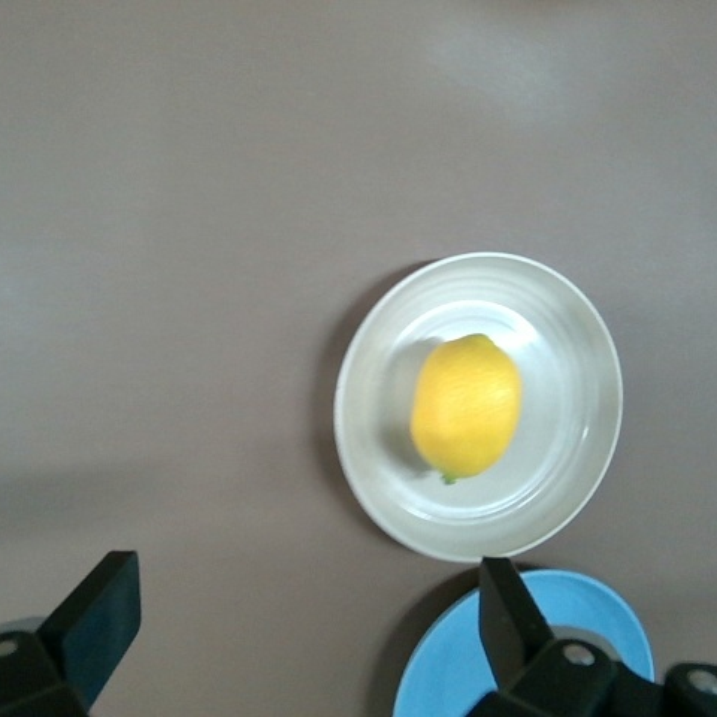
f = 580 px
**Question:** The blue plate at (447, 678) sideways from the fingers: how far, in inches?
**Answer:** Right by 3.1 inches

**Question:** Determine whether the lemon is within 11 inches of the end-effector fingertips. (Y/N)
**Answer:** Y

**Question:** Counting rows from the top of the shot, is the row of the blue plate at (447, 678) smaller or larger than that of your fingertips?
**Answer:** Larger

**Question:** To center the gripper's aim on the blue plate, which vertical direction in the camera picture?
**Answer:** Down

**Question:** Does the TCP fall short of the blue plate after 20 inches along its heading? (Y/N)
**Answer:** N

